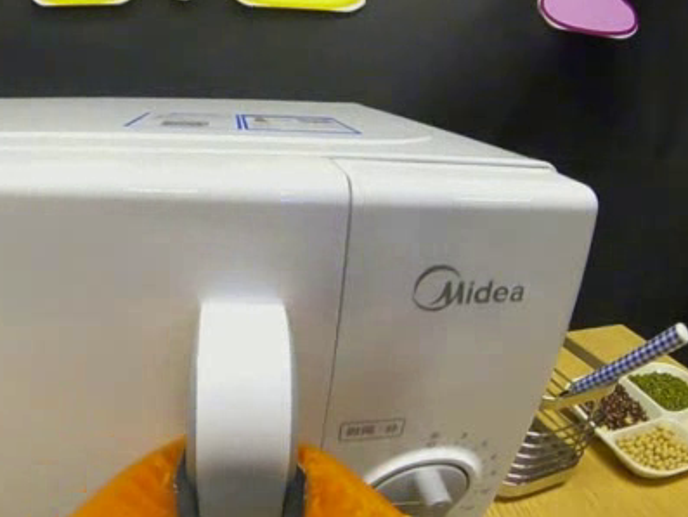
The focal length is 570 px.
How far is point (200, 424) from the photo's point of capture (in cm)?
10.6

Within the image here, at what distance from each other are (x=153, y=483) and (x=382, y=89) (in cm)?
51.1

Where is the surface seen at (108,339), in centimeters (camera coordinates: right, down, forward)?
(-5.4, 2.2, 12.0)

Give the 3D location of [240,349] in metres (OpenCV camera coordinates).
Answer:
(-0.021, 0.022, 0.113)

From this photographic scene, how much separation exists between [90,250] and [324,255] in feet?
0.170

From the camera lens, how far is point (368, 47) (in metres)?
0.531

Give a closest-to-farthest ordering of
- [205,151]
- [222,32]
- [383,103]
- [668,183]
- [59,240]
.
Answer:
[59,240]
[205,151]
[222,32]
[383,103]
[668,183]

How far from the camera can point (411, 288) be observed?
0.434ft

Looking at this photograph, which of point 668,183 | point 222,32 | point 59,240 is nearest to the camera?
point 59,240

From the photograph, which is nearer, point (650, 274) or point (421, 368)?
point (421, 368)

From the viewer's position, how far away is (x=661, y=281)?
72.0 centimetres

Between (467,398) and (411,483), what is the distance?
0.113ft

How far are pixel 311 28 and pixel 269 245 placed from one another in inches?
18.45

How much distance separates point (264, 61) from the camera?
0.509 metres

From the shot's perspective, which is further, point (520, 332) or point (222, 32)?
point (222, 32)

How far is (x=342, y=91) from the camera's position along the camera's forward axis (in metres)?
0.536

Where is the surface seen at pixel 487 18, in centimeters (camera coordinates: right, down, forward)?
(17.1, -29.5, 55.1)

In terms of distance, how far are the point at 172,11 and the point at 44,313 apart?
466 mm

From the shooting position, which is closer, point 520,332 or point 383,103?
point 520,332

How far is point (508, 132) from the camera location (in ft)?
1.958

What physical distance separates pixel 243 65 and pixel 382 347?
45.1 cm

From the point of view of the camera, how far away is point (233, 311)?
0.121 m

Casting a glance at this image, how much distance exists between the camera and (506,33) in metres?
0.561
